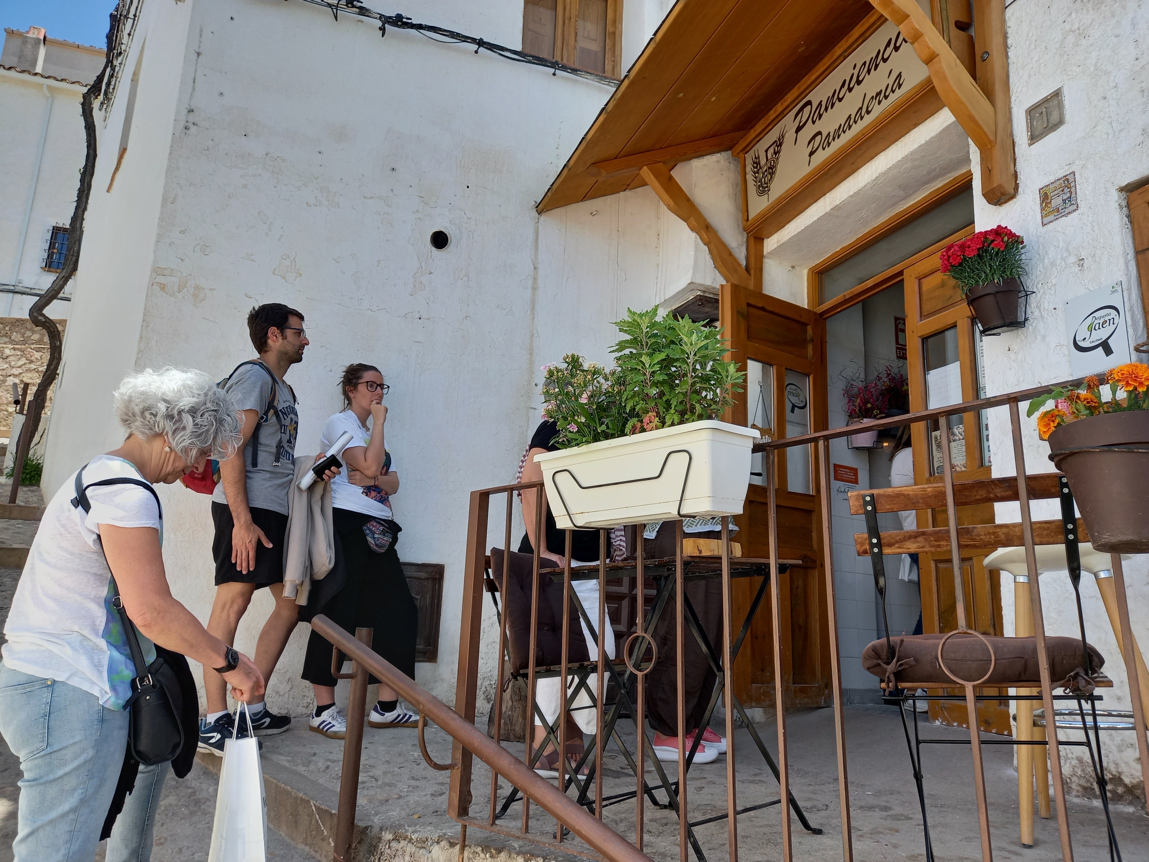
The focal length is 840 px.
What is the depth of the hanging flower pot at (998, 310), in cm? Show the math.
Endpoints: (971, 310), (1031, 292)
Physical size: about 24.6 cm
Apparent size = sqrt((1031 - 971)^2 + (310 - 292)^2) = 63 px
Depth = focal length * physical size / apparent size = 840 * 24.6 / 63 = 328.0 cm
